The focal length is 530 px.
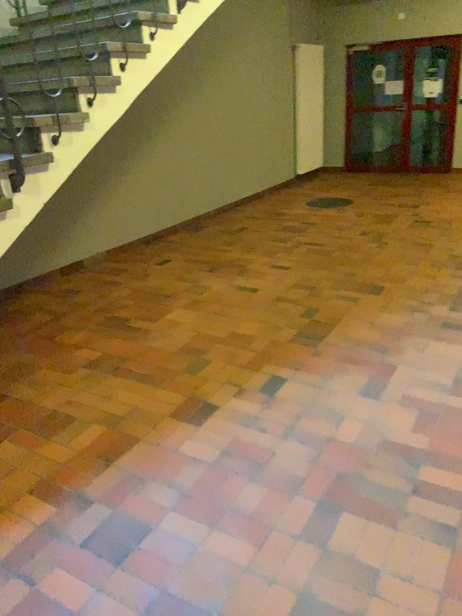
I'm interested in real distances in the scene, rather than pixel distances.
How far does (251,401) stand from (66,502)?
1.06m

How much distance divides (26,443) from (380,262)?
132 inches

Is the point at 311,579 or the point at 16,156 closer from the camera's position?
the point at 311,579

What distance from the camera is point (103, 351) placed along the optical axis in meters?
3.47

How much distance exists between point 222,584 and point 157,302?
8.78ft

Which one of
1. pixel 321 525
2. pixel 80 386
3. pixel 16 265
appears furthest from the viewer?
pixel 16 265

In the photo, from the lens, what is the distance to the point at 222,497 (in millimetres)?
2169

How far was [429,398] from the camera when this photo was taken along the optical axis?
275 centimetres

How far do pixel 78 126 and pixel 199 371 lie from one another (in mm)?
1515

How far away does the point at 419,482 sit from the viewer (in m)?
2.18

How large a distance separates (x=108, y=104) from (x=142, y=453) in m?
1.85

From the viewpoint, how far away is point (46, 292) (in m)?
4.59

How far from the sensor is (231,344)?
11.3 feet

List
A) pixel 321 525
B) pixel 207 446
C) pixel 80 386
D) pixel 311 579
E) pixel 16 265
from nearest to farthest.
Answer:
pixel 311 579 < pixel 321 525 < pixel 207 446 < pixel 80 386 < pixel 16 265

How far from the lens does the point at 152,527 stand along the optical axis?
80.4 inches

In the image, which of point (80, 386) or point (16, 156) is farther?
point (80, 386)

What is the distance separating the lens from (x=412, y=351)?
322cm

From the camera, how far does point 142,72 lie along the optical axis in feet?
10.1

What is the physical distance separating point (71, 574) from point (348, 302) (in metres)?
2.73

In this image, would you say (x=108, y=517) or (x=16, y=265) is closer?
(x=108, y=517)

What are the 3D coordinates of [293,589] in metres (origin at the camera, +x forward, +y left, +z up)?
(1.76, -0.21, -0.93)

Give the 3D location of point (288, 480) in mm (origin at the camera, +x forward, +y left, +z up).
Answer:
(2244, -245, -731)

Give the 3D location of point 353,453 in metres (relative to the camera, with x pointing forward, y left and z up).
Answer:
(2.39, -0.55, -0.65)
